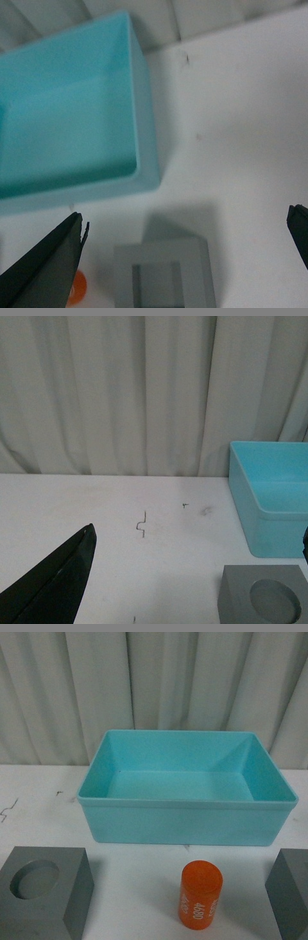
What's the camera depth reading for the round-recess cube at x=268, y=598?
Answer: 26.8 cm
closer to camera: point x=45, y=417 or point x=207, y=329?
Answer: point x=207, y=329
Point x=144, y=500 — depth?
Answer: 53.9 cm
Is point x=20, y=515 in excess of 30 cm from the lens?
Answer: yes
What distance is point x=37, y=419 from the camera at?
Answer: 53.7 cm
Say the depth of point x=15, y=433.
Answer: 57.6 cm
